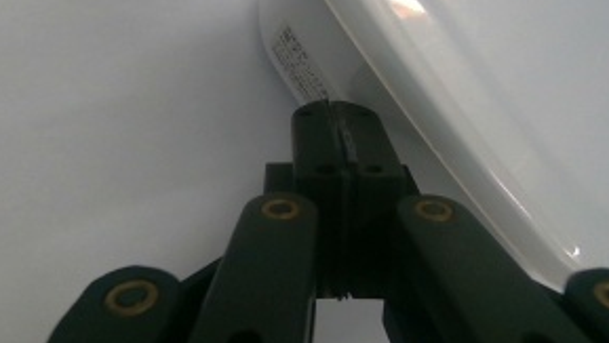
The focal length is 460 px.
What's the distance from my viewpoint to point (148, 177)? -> 12.0 cm
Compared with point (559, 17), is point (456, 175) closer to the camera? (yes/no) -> Yes
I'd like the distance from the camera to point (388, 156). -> 8.8 cm
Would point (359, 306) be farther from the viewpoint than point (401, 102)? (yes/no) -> Yes
